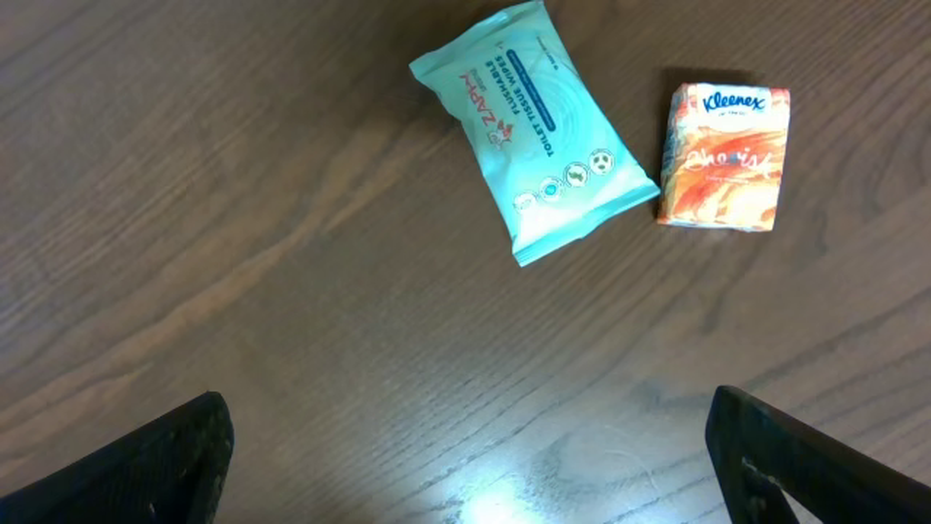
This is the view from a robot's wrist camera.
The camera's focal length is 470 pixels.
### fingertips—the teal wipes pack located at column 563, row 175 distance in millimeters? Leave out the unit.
184

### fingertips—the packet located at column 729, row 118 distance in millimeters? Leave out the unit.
226

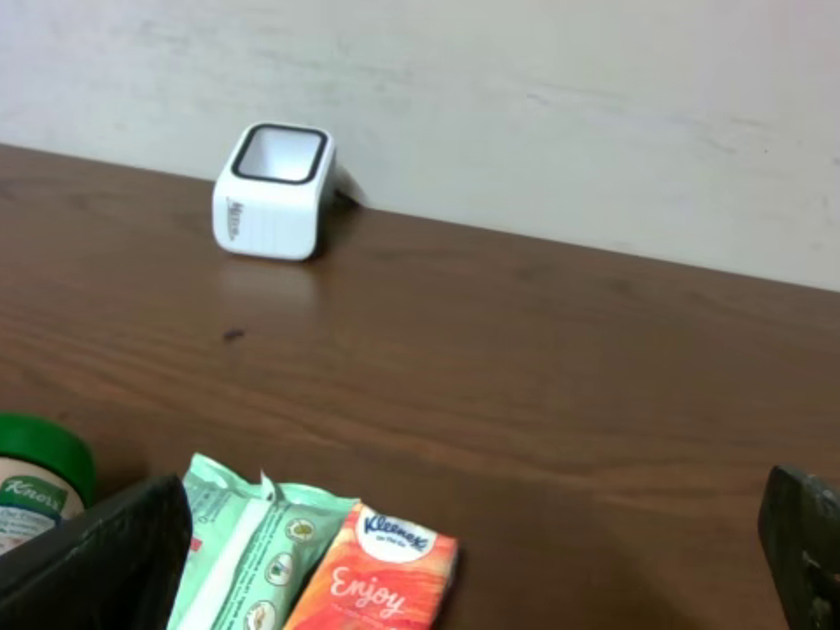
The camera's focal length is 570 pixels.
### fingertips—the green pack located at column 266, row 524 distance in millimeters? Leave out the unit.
176

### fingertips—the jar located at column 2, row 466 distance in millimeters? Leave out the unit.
207

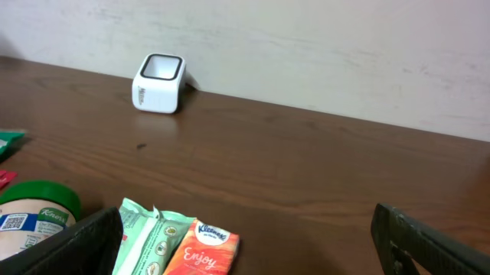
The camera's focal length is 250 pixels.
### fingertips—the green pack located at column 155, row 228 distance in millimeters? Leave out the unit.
176

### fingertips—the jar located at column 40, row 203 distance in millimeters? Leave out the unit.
207

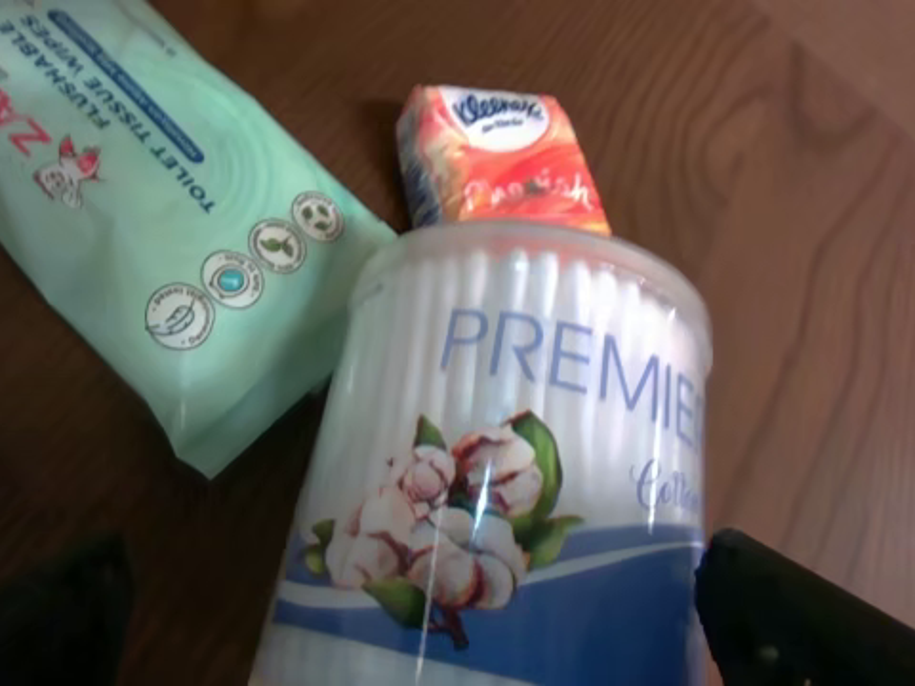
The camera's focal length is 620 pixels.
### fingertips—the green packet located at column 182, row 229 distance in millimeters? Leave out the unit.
88

